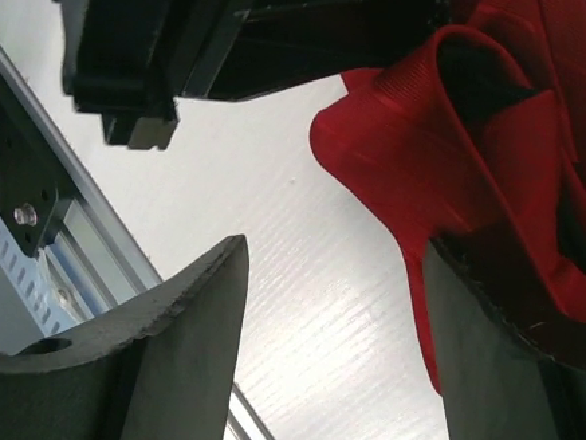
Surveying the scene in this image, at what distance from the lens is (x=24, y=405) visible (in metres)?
0.05

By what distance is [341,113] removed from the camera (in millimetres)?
144

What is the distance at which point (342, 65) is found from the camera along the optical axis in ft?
0.42

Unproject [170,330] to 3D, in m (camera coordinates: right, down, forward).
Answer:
(-0.021, 0.019, 0.092)

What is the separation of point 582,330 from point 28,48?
30.4 centimetres

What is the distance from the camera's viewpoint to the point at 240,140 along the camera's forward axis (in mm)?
222

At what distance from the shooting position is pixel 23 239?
317mm

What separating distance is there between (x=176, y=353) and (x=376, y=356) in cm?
13.2

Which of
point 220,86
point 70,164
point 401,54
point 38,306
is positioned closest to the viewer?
point 220,86

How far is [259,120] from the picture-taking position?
213mm

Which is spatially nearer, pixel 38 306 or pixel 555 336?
pixel 555 336

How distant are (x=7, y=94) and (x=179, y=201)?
0.434 feet

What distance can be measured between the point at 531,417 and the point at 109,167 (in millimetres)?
244

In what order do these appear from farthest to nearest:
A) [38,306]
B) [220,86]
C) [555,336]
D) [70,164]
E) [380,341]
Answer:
[38,306]
[70,164]
[380,341]
[220,86]
[555,336]

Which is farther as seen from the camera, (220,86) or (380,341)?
(380,341)

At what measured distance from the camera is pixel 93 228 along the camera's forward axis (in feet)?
0.94

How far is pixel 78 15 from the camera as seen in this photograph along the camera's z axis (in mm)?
83

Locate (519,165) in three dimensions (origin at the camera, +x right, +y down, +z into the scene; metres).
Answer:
(0.058, -0.014, 0.128)

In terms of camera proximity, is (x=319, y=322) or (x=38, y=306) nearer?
(x=319, y=322)

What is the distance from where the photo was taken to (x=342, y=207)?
0.666ft

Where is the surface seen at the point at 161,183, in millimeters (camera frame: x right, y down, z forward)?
(-62, -18, 253)

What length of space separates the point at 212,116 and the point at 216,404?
0.14 metres
